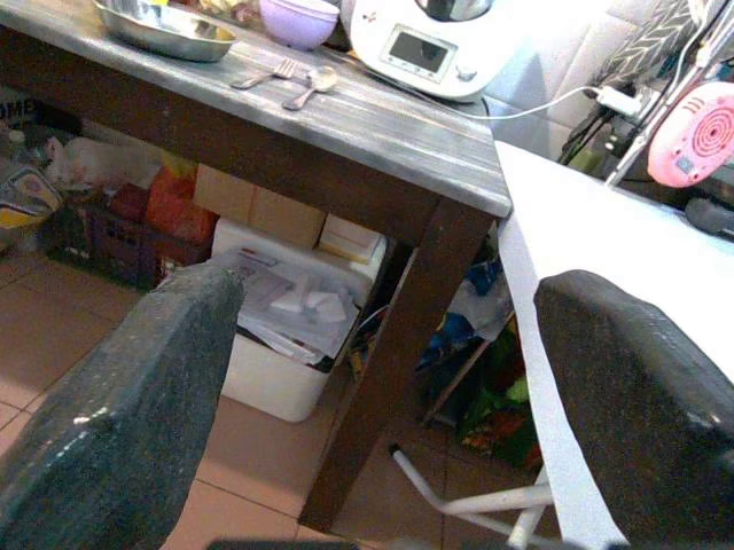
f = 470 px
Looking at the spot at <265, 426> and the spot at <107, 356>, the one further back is the spot at <265, 426>.
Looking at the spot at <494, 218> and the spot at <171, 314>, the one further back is the spot at <494, 218>.
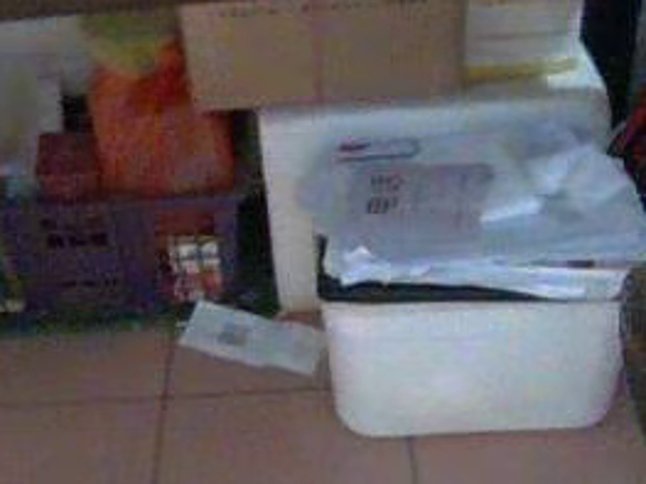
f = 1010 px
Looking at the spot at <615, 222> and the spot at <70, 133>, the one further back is the spot at <70, 133>.
